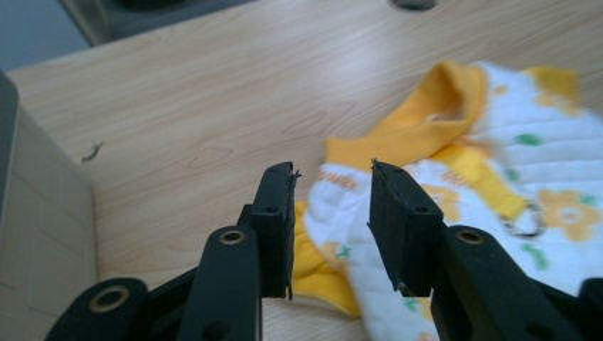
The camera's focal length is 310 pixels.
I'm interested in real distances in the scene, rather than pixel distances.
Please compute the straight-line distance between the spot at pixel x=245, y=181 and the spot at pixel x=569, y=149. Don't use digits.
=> Nineteen centimetres
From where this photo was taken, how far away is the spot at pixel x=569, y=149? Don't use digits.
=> Seventeen centimetres
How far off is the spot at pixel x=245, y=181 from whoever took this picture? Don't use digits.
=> Twenty centimetres
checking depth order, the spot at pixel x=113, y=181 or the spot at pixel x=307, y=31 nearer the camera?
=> The spot at pixel x=113, y=181
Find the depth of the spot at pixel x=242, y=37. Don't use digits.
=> Twenty-nine centimetres
